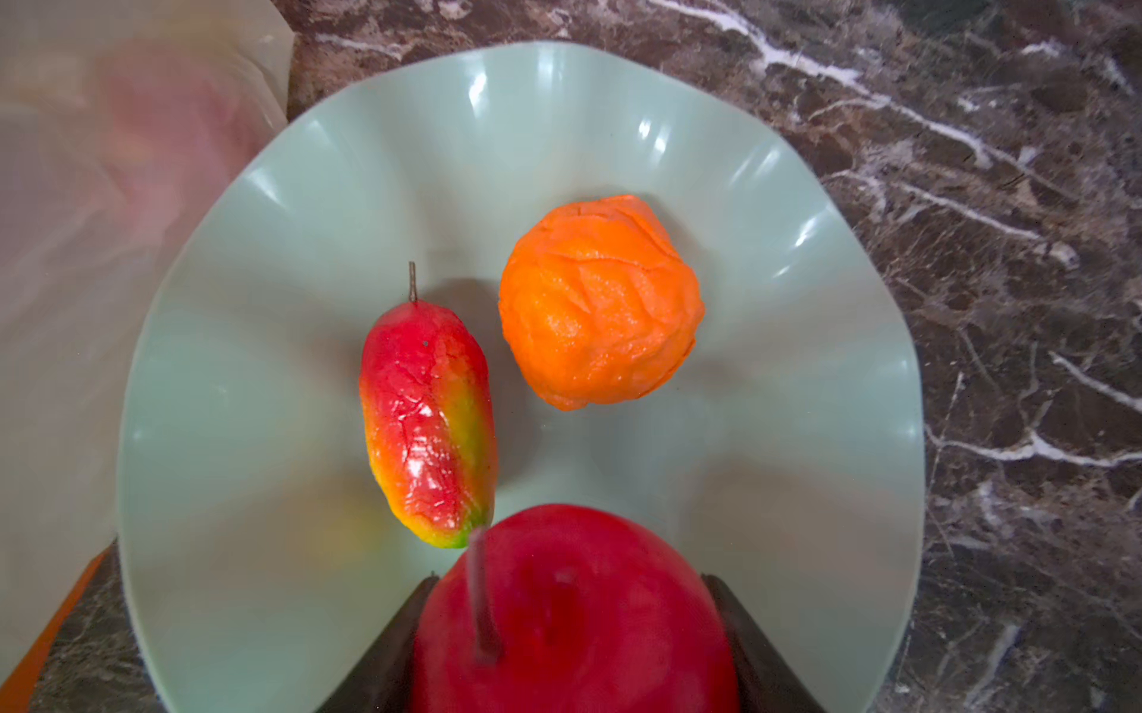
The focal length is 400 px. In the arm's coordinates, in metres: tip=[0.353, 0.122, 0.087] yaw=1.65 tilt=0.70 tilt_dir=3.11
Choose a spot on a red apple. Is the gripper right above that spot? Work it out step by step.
Red apple: at (575, 593)
Spot straight below the gripper: (568, 593)
Gap right in the image ~ -0.002 m
Gap up in the image ~ 0.007 m
Image right, in the arm's axes = (cos(yaw), sin(yaw)) = (cos(1.65), sin(1.65)) = (-0.079, 0.997)
Image up, in the arm's axes = (-sin(yaw), cos(yaw)) = (-0.997, -0.079)
Move = gap right * image right + gap up * image up = -0.002 * (-0.079, 0.997) + 0.007 * (-0.997, -0.079) = (-0.007, -0.003) m
New position = tip + move = (0.353, 0.122) + (-0.007, -0.003) = (0.346, 0.119) m
Length of the move = sqrt((-0.007)**2 + (-0.003)**2) = 0.008 m
Lined up (within 0.02 m)? 0.008 < 0.02, so yes
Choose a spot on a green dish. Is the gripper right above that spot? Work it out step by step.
Green dish: at (247, 371)
Spot straight below the gripper: (568, 593)
Gap right in the image ~ -0.095 m
Gap up in the image ~ 0.053 m
Image right, in the arm's axes = (cos(yaw), sin(yaw)) = (cos(1.65), sin(1.65)) = (-0.079, 0.997)
Image up, in the arm's axes = (-sin(yaw), cos(yaw)) = (-0.997, -0.079)
Move = gap right * image right + gap up * image up = -0.095 * (-0.079, 0.997) + 0.053 * (-0.997, -0.079) = (-0.045, -0.099) m
New position = tip + move = (0.353, 0.122) + (-0.045, -0.099) = (0.308, 0.023) m
Length of the move = sqrt((-0.045)**2 + (-0.099)**2) = 0.109 m
Lined up (within 0.02 m)? 0.109 >= 0.02, so no
